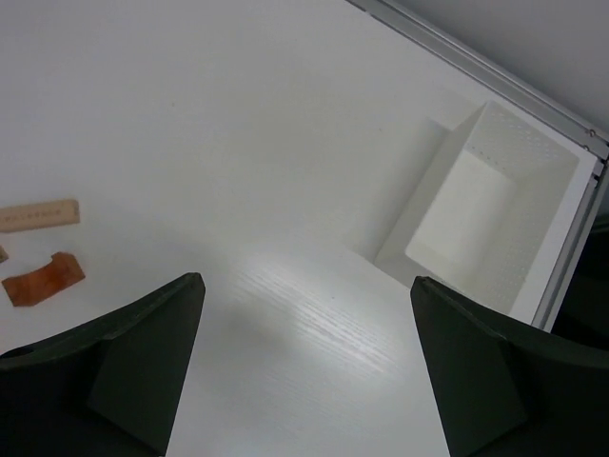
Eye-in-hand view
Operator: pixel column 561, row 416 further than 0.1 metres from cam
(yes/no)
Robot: no
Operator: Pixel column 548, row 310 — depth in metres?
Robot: approximately 0.472 metres
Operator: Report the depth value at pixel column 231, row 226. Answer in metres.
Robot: approximately 0.434 metres
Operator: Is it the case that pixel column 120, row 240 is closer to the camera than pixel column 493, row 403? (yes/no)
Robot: no
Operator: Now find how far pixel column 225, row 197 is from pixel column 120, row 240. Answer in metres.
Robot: approximately 0.125 metres
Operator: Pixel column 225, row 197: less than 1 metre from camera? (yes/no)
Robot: yes
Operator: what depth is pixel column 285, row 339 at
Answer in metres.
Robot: approximately 0.420 metres
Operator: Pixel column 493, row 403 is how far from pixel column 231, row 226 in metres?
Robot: approximately 0.377 metres
